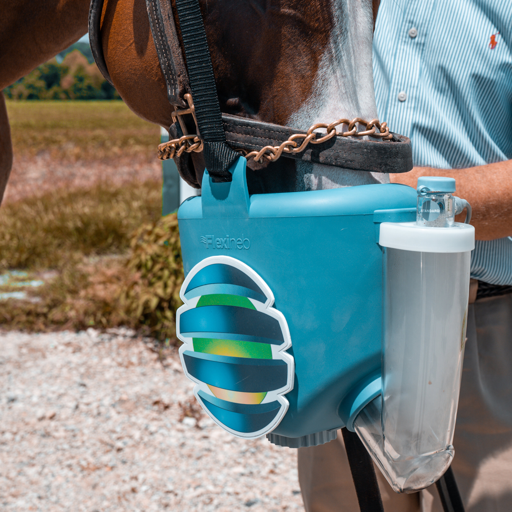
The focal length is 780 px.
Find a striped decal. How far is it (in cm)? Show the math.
Pixel: (235, 346)
Edge pixels: (212, 257), (258, 435)
Size in the image = sqrt((258 - 212)**2 + (435 - 257)**2) = 184 px
True size ~ 18.0 cm
Depth = focal length * true size / size in the image = 780 * 18.0 / 184 = 76.3 cm
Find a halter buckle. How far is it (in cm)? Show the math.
Pixel: (184, 112)
Edge pixels: (185, 134), (187, 92)
Size in the image = sqrt((187 - 185)**2 + (134 - 92)**2) = 42 px
True size ~ 4.3 cm
Depth = focal length * true size / size in the image = 780 * 4.3 / 42 = 79.9 cm
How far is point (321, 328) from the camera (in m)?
0.731
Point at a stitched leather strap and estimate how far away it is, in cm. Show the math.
Pixel: (325, 150)
Edge pixels: (223, 129), (411, 161)
Size in the image = sqrt((411 - 223)**2 + (161 - 129)**2) = 191 px
True size ~ 18.4 cm
Depth = focal length * true size / size in the image = 780 * 18.4 / 191 = 75.1 cm
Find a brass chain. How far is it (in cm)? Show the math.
Pixel: (285, 146)
Edge pixels: (158, 154), (387, 129)
Size in the image = sqrt((387 - 158)**2 + (154 - 129)**2) = 230 px
True size ~ 22.5 cm
Depth = focal length * true size / size in the image = 780 * 22.5 / 230 = 76.3 cm
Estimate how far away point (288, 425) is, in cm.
76.2
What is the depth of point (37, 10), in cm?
104.0
